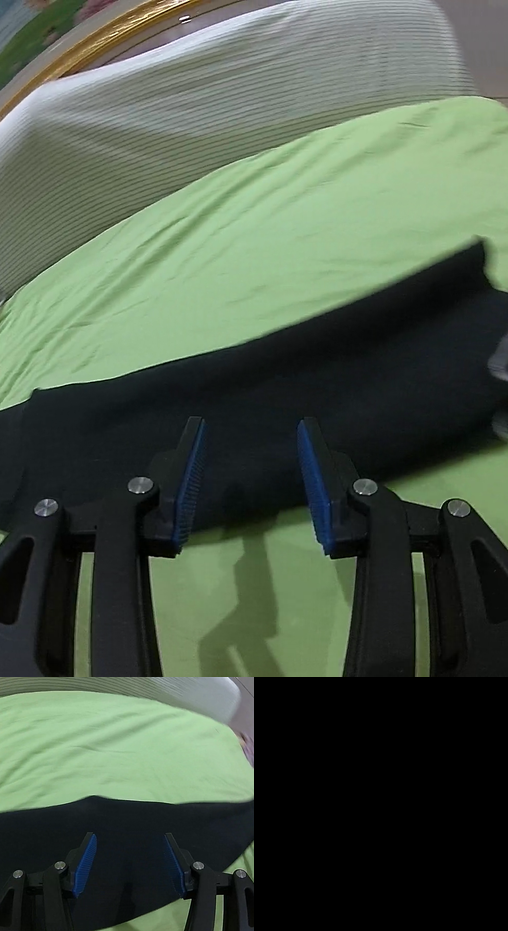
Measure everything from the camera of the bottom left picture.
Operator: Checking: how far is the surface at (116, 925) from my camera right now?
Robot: Somewhere near 0.142 m.
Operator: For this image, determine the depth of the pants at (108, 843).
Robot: 0.191 m or so.
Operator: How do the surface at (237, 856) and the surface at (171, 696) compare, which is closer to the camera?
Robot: The surface at (237, 856) is the nearer one.
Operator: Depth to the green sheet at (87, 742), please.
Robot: 0.291 m.
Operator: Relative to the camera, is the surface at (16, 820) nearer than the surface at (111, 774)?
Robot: Yes.
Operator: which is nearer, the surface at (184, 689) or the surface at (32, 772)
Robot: The surface at (32, 772), I think.
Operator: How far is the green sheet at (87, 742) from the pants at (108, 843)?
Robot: roughly 0.212 m
